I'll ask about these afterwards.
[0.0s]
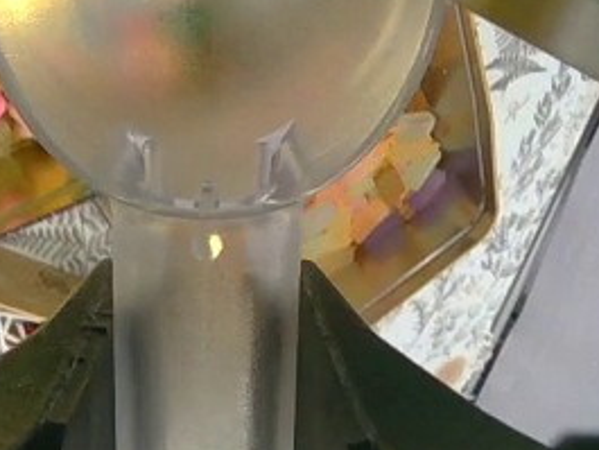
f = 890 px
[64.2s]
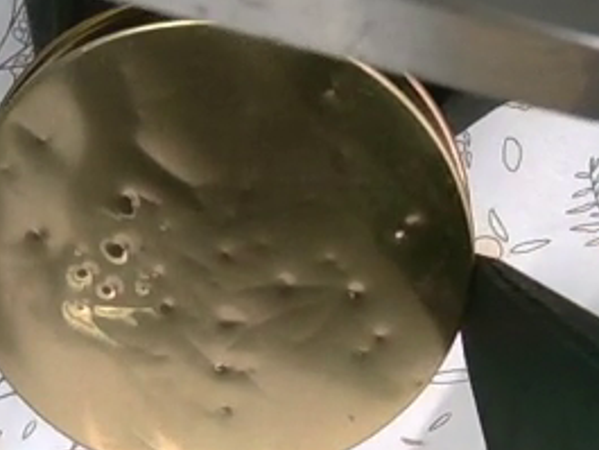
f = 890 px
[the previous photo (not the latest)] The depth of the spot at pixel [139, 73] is 10 cm.
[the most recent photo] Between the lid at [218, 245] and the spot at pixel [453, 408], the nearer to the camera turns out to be the lid at [218, 245].
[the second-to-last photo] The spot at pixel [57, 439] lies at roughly 7 cm from the camera.
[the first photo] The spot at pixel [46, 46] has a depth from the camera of 10 cm.
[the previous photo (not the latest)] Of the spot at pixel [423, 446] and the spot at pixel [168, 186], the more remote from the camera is the spot at pixel [168, 186].
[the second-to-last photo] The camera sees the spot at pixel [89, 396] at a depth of 9 cm.
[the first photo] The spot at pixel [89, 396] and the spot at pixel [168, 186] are 3 cm apart.
